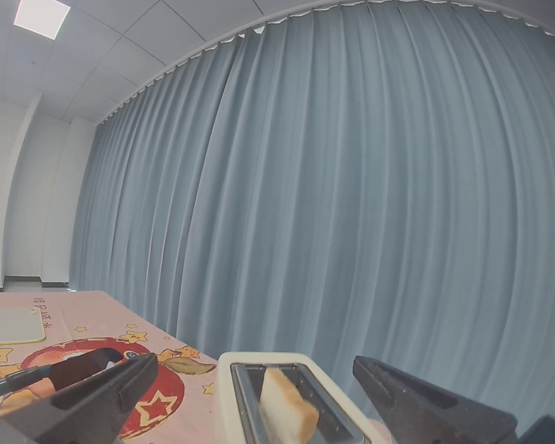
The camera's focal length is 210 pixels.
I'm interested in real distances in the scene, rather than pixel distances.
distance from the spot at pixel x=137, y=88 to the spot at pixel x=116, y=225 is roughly 177.4 cm
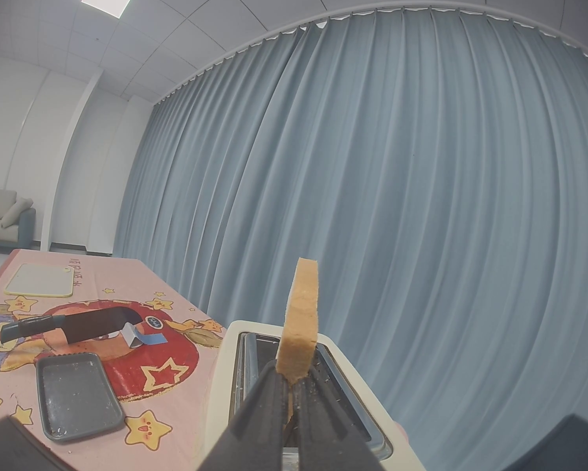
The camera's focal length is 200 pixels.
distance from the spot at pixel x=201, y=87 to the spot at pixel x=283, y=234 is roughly 213.1 cm
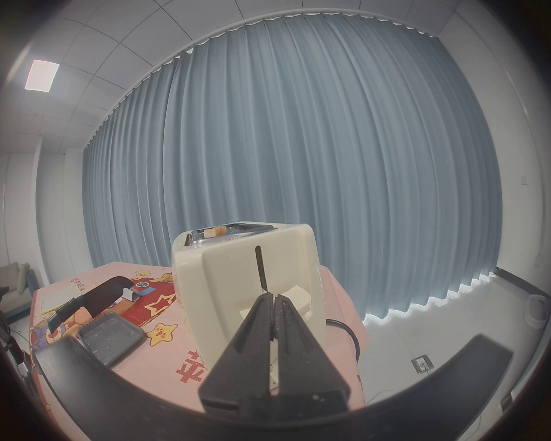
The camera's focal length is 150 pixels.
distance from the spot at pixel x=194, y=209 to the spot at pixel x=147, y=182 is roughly 60.8 cm
